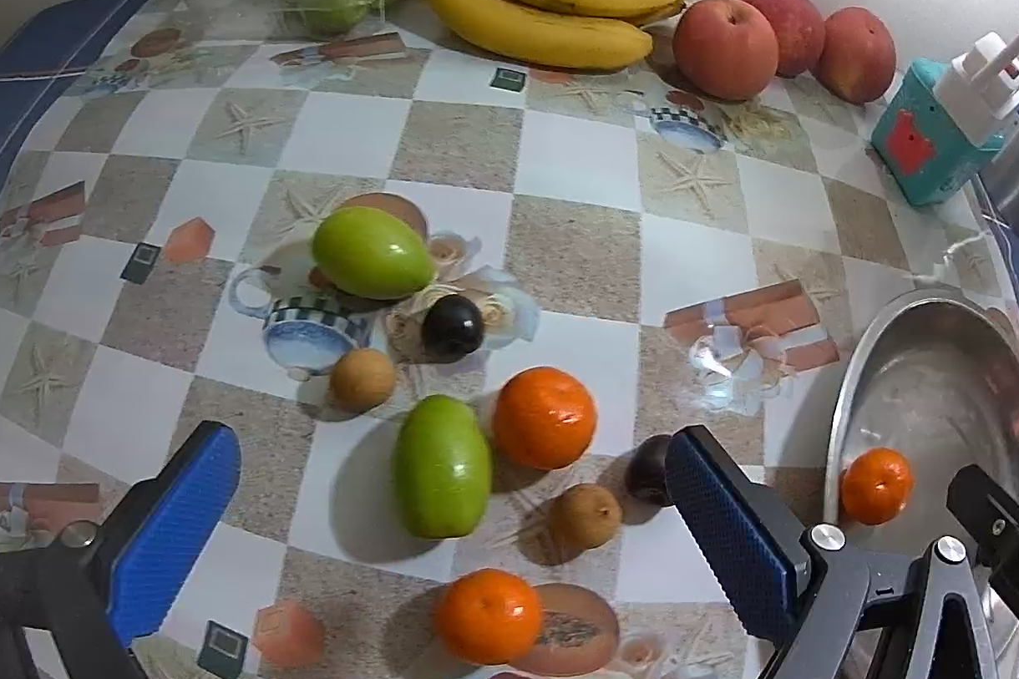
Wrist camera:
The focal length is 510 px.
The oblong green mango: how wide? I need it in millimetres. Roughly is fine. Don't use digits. thirty-five millimetres
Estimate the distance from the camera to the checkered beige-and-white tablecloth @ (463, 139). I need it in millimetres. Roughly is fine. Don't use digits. two hundred seventy-six millimetres
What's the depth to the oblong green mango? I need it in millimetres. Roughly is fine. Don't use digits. one hundred sixty-five millimetres
